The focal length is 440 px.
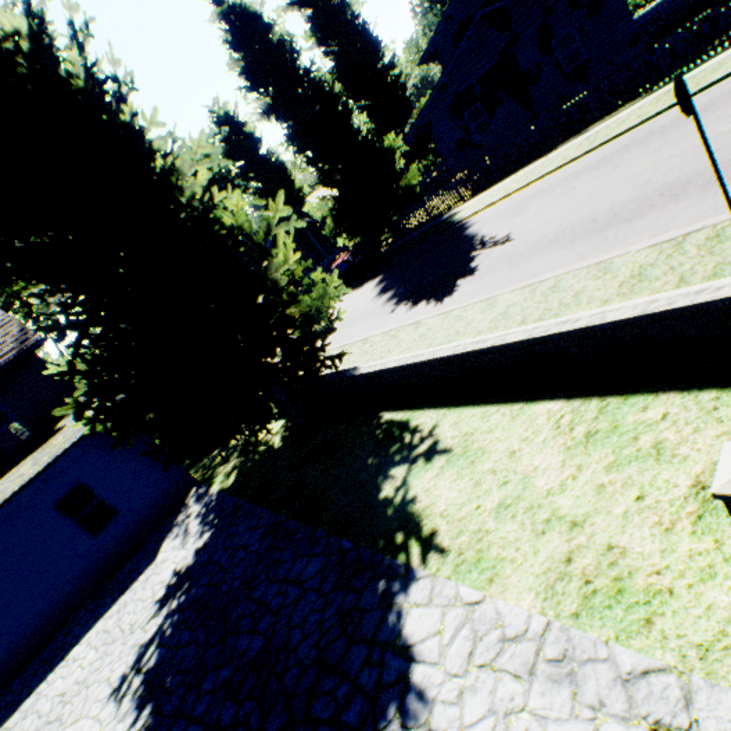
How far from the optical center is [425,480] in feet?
21.4

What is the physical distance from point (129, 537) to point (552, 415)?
13.3 meters

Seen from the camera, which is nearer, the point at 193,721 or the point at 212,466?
the point at 193,721

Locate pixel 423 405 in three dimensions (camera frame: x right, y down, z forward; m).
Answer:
(1.13, 0.80, 8.49)

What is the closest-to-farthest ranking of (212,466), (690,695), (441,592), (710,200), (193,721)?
(690,695) → (441,592) → (193,721) → (710,200) → (212,466)

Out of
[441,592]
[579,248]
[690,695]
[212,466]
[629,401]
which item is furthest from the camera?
[212,466]

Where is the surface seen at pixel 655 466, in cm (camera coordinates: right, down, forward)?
(285, 101, 425)

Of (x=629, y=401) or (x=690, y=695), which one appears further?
(x=629, y=401)

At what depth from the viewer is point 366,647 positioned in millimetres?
4784

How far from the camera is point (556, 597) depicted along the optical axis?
3.86 metres

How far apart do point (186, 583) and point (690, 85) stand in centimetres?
1921

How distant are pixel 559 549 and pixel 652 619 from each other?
1.01 m

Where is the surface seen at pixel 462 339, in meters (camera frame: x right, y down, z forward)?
(2.10, -0.54, 9.52)

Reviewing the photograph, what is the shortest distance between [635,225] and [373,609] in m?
8.46

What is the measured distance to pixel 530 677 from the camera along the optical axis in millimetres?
3470

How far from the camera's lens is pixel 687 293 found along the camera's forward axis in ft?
15.3

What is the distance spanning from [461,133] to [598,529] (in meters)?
26.0

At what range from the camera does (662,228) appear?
7.95 meters

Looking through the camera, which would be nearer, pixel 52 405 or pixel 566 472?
pixel 566 472

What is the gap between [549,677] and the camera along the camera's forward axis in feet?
11.1

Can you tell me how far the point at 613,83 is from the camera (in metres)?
16.7

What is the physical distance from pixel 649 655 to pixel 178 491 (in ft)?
46.5

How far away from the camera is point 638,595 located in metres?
3.43
